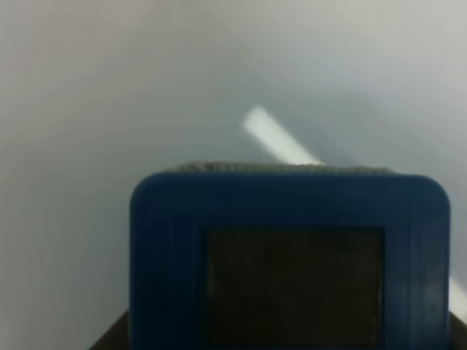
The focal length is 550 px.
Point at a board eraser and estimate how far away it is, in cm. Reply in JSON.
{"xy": [290, 292], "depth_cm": 9.3}
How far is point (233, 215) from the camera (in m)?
0.092
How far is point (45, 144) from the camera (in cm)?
16.2
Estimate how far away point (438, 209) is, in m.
0.093
